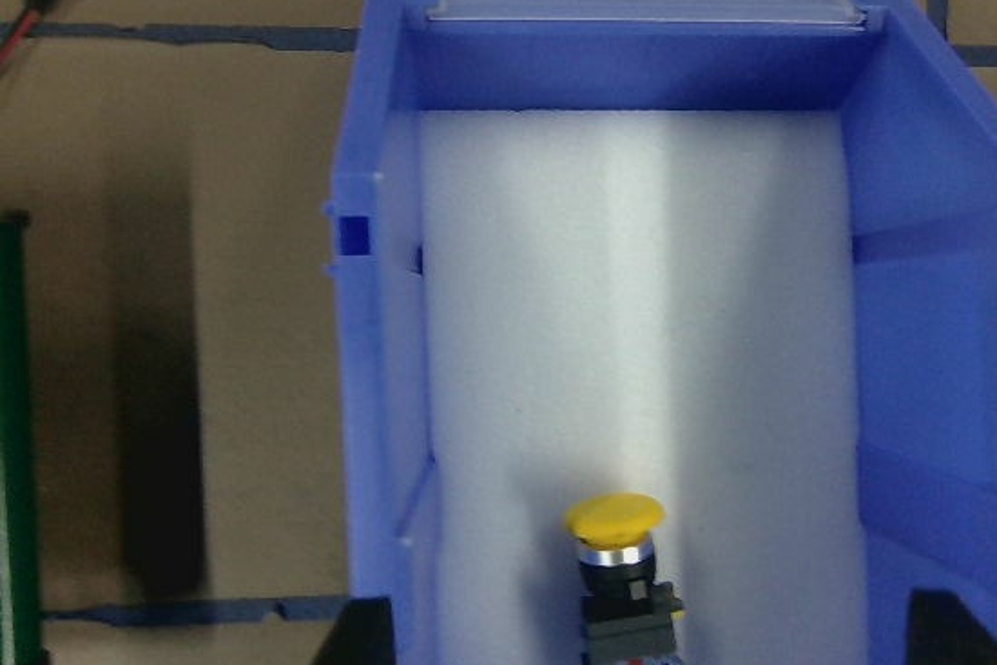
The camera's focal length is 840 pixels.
Prompt: How far does the arm still need to advance before the fingertips are even with the yellow-capped button @ (x=620, y=600)?
Response: 0.139 m

Prompt: If the jaws kept going straight ahead, would they pass within 0.031 m of the yellow-capped button @ (x=620, y=600)? Answer yes or no.
Response: no

